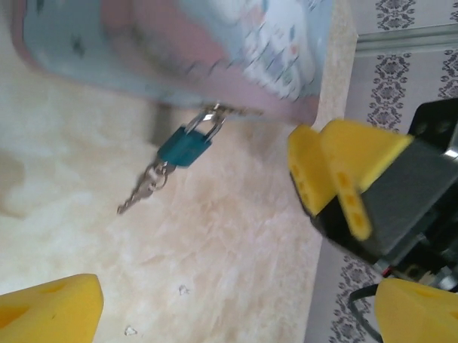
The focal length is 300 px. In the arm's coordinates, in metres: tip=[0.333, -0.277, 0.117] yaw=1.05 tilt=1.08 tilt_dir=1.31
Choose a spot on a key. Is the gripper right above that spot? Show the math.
Key: at (139, 192)
Where the gripper would land: (55, 230)
Error right in the image ≈ 0.052 m
Error up in the image ≈ 0.008 m
Image right, in the arm's axes = (cos(yaw), sin(yaw)) = (cos(1.05), sin(1.05)) = (0.498, 0.867)
Image up, in the arm's axes = (-sin(yaw), cos(yaw)) = (-0.867, 0.498)
Move = error right · image right + error up · image up = 0.052 · (0.498, 0.867) + 0.008 · (-0.867, 0.498) = (0.019, 0.049) m
Goal = tip + move = (0.333, -0.277) + (0.019, 0.049) = (0.352, -0.228) m
Length of the move = √(0.019² + 0.049²) = 0.053 m
Lined up (within 0.02 m)? 0.053 ≥ 0.02, so no
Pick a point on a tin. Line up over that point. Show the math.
Tin: at (189, 46)
Where the gripper would land: (55, 230)
Error right in the image ≈ 0.008 m
Error up in the image ≈ 0.076 m
Image right, in the arm's axes = (cos(yaw), sin(yaw)) = (cos(1.05), sin(1.05)) = (0.498, 0.867)
Image up, in the arm's axes = (-sin(yaw), cos(yaw)) = (-0.867, 0.498)
Move = error right · image right + error up · image up = 0.008 · (0.498, 0.867) + 0.076 · (-0.867, 0.498) = (-0.062, 0.045) m
Goal = tip + move = (0.333, -0.277) + (-0.062, 0.045) = (0.271, -0.232) m
Length of the move = √((-0.062)² + 0.045²) = 0.077 m
Lined up to begin with (within 0.02 m)? 0.077 ≥ 0.02, so no
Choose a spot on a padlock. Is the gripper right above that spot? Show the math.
Padlock: at (185, 145)
Where the gripper would land: (55, 230)
Error right in the image ≈ 0.064 m
Error up in the image ≈ 0.037 m
Image right, in the arm's axes = (cos(yaw), sin(yaw)) = (cos(1.05), sin(1.05)) = (0.498, 0.867)
Image up, in the arm's axes = (-sin(yaw), cos(yaw)) = (-0.867, 0.498)
Move = error right · image right + error up · image up = 0.064 · (0.498, 0.867) + 0.037 · (-0.867, 0.498) = (0.000, 0.074) m
Goal = tip + move = (0.333, -0.277) + (0.000, 0.074) = (0.333, -0.203) m
Length of the move = √(0.000² + 0.074²) = 0.074 m
Lined up (within 0.02 m)? 0.074 ≥ 0.02, so no
